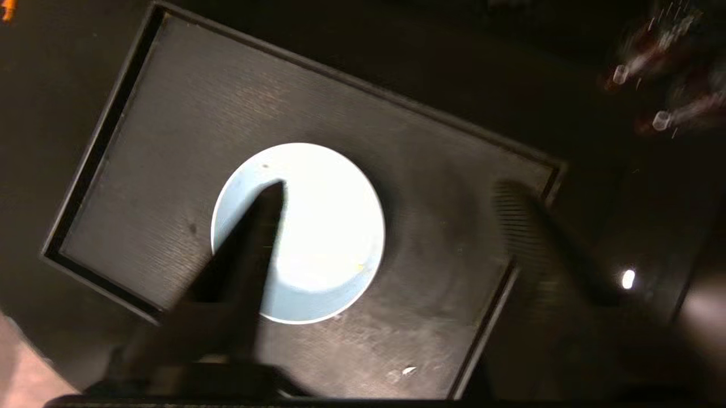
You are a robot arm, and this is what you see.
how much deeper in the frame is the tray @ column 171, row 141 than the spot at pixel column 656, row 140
48 millimetres
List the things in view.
A round white plate or dish, a dark tray, two gripper fingers, and some blurry shiny reddish items at the upper right.
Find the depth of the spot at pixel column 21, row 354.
324 millimetres
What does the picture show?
A dark gripper is held over a black rectangular tray with a round white plate or dish on it, in a dimly lit scene.
